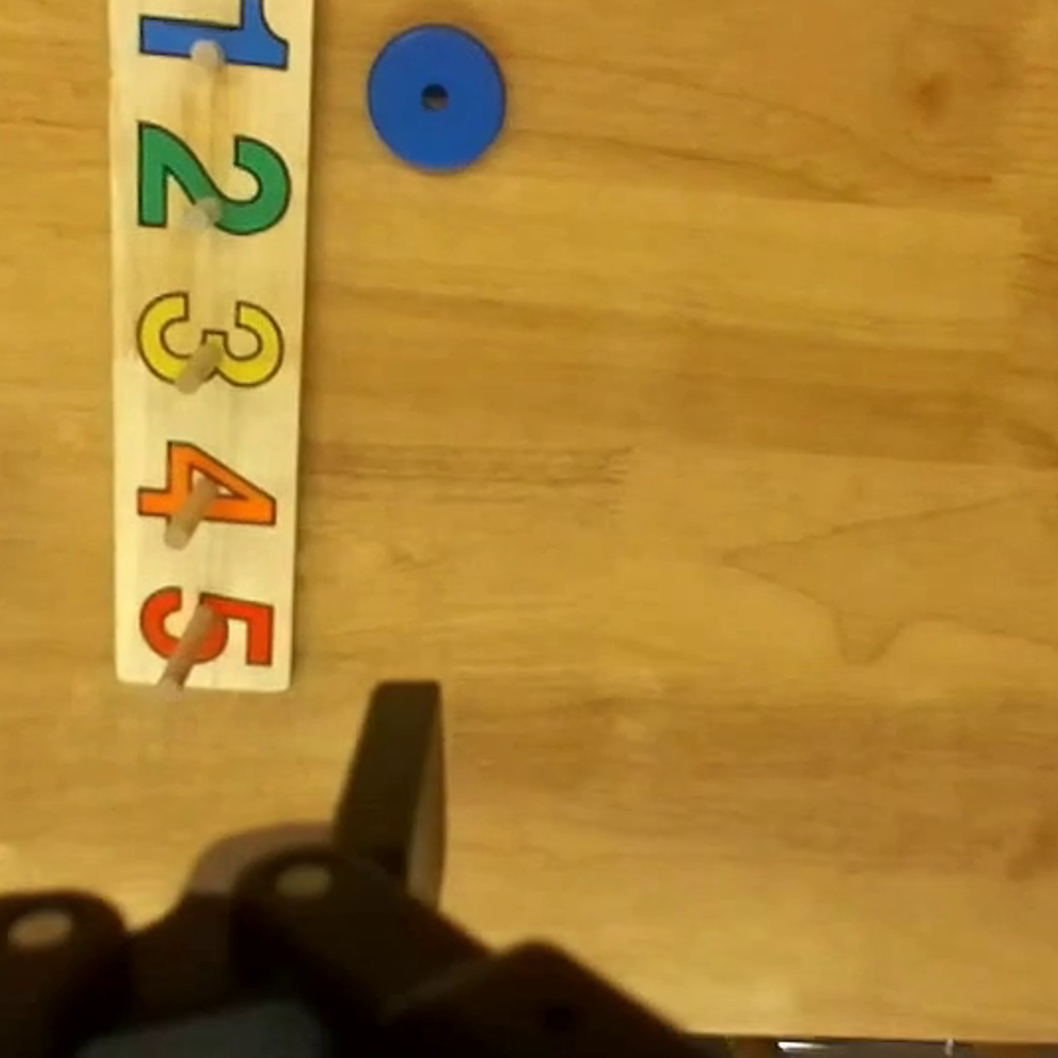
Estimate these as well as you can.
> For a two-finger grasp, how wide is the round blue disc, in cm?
Best guess: 3.9 centimeters.
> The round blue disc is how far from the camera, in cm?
The depth is 41.2 centimeters.
